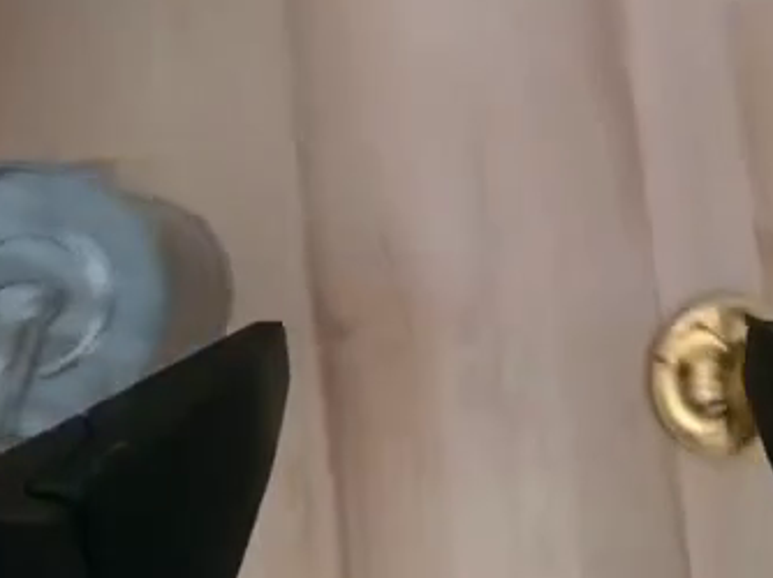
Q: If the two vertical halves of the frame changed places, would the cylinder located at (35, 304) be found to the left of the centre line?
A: no
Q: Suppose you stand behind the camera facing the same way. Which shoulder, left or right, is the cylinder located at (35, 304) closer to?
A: left
